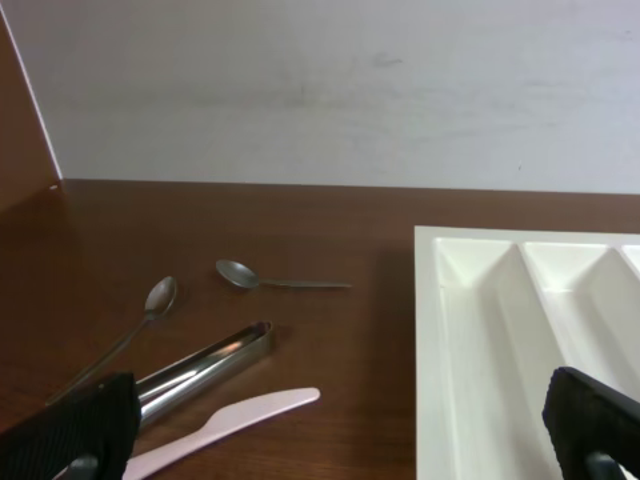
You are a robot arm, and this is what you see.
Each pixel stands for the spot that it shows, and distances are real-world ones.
distance from the spot at pixel (4, 314) to the spot at pixel (260, 186) is roughly thirty-four centimetres
The camera's distance to the spot at pixel (276, 203) comes out to sixty centimetres.
By my estimate, the spot at pixel (539, 403) is twenty-nine centimetres from the camera.
Comparing the spot at pixel (4, 314) and the spot at pixel (460, 199), the more distant object is the spot at pixel (460, 199).
